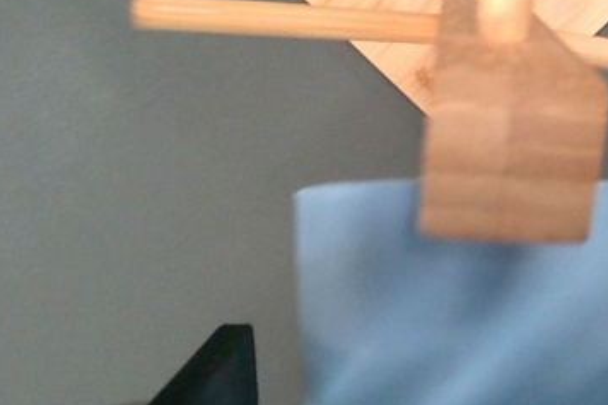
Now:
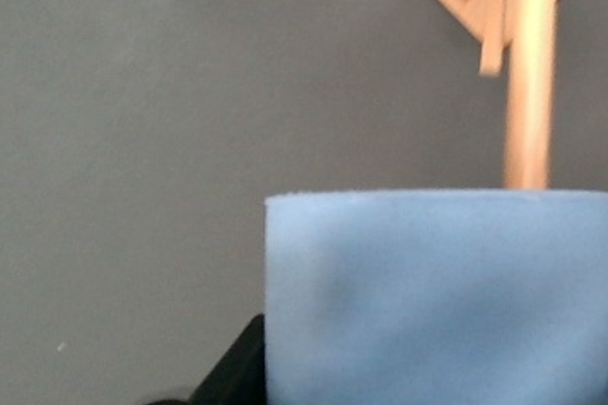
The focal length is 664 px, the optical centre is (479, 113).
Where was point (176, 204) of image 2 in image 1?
[124, 310]
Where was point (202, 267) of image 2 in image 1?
[153, 375]
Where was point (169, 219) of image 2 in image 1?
[117, 326]
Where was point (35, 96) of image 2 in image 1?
out of view
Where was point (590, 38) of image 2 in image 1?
hidden
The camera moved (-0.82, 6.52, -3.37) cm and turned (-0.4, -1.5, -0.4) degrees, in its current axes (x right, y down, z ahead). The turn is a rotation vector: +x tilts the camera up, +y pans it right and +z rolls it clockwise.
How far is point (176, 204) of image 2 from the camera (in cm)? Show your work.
Same point in image 1: (124, 310)
Lens distortion: small
With the camera's turn undone = (124, 310) rotated by (0.4, 1.5, 0.4) degrees = (145, 300)
Parallax in y = 300 - 204 = 96 px
Pixels from centre = 300 - 113 = 187 px
Depth = (focal length * move down - pixels from centre * move ahead) / parallax = (664 * 6.52 - 187 * (-3.37)) / 96 = (4329.28 - (-630.19)) / 96 = 4959.47 / 96 = 51.7 cm
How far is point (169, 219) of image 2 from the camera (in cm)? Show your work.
Same point in image 1: (117, 326)
Lens distortion: small
With the camera's turn undone = (117, 326) rotated by (0.4, 1.5, 0.4) degrees = (139, 316)
Parallax in y = 316 - 219 = 97 px
Pixels from centre = 316 - 113 = 203 px
Depth = (focal length * move down - pixels from centre * move ahead) / parallax = (664 * 6.52 - 203 * (-3.37)) / 97 = (4329.28 - (-684.11)) / 97 = 5013.39 / 97 = 51.7 cm
